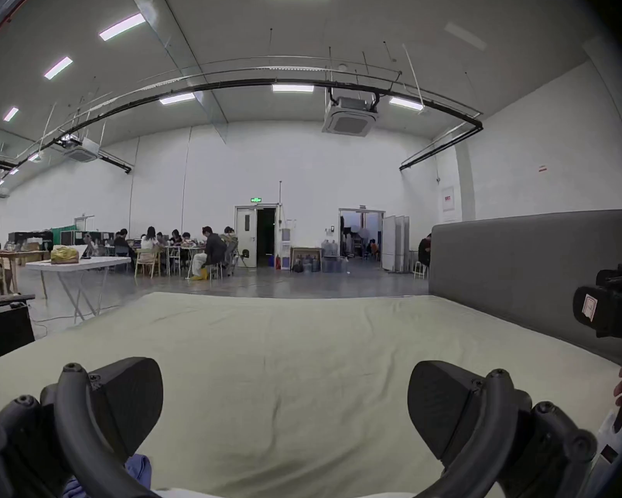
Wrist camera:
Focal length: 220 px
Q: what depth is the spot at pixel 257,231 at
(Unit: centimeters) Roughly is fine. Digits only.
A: 731
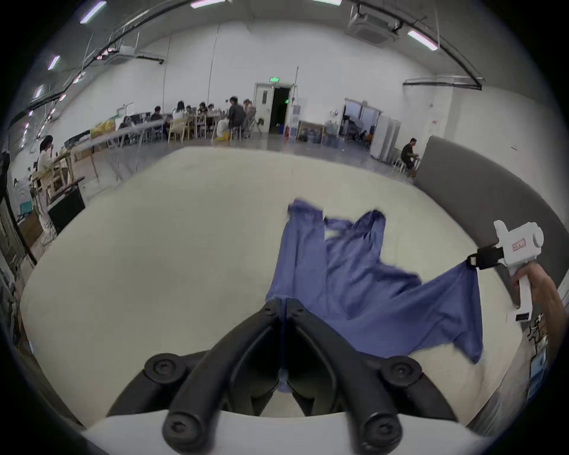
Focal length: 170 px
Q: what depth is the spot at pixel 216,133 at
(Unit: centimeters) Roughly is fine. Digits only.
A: 404
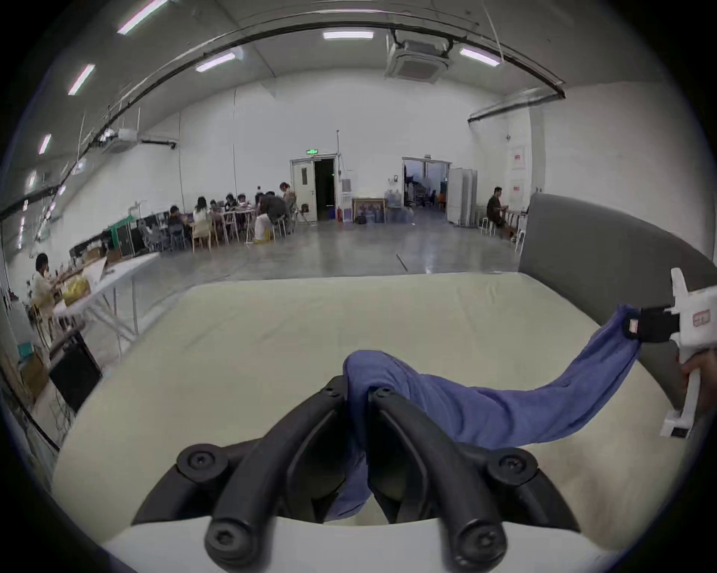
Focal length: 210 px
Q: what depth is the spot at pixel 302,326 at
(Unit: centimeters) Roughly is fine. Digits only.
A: 65
